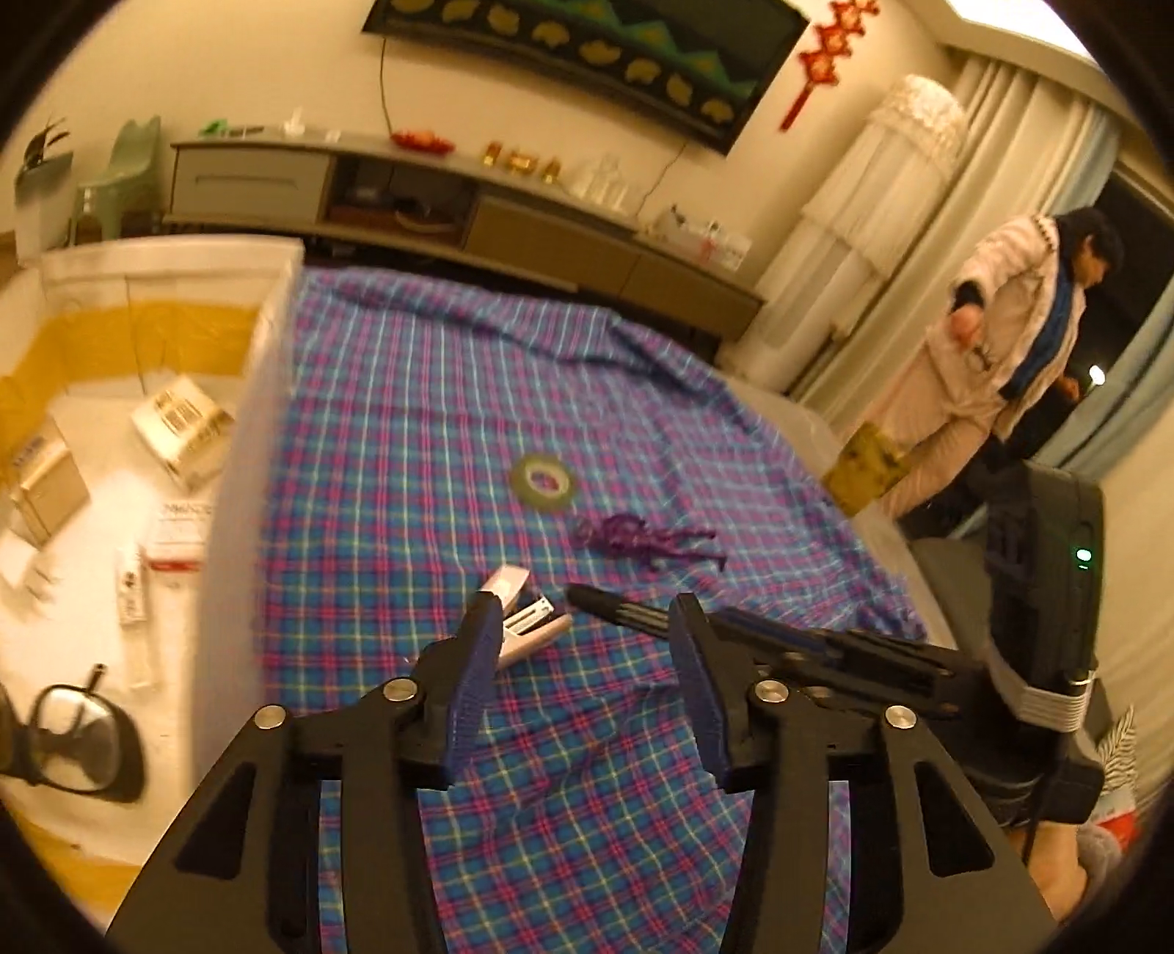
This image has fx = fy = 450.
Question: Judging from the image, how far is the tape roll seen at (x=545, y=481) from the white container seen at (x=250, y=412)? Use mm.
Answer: roughly 222 millimetres

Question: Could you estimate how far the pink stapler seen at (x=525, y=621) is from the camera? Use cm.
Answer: Depth: 22.3 centimetres.

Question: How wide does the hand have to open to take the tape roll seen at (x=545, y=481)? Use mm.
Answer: roughly 49 millimetres

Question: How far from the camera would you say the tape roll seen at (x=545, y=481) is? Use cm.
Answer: Depth: 33.0 centimetres.

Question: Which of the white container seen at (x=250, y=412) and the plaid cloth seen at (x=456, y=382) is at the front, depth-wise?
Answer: The white container, it seems.

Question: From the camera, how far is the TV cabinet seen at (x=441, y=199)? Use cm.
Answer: Roughly 136.0 centimetres.

